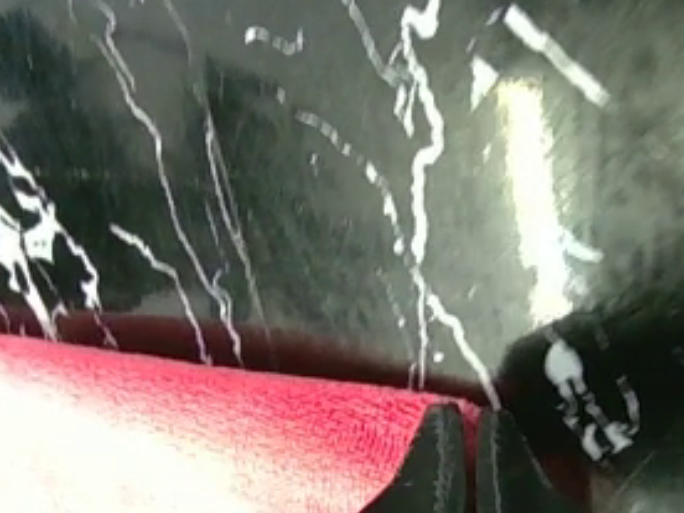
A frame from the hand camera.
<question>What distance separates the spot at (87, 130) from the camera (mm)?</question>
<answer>206 millimeters.</answer>
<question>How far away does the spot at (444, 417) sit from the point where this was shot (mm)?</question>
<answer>136 millimeters.</answer>
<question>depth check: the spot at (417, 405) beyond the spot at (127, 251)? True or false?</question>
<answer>False.</answer>
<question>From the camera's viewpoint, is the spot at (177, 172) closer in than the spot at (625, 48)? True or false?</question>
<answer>False.</answer>
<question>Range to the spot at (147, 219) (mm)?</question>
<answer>203 millimeters.</answer>
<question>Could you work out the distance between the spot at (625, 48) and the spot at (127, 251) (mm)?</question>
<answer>129 millimeters.</answer>
